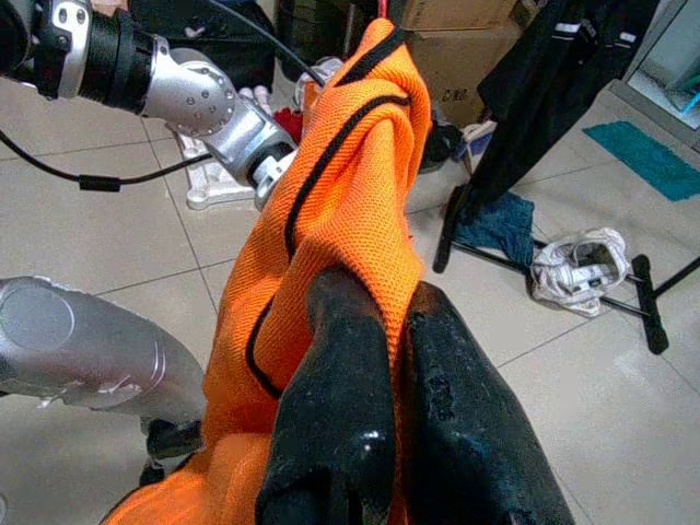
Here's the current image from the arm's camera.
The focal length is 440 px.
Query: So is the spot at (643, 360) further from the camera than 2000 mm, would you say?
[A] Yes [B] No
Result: [B]
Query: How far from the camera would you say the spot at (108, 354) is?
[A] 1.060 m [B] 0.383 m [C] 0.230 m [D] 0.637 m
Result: [B]
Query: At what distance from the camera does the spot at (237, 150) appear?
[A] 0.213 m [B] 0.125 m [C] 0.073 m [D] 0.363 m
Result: [D]
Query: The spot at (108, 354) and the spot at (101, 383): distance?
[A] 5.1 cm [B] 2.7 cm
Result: [B]
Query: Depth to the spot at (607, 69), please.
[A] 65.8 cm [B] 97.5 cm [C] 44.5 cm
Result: [B]
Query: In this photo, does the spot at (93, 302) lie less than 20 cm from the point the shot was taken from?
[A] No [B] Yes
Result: [A]
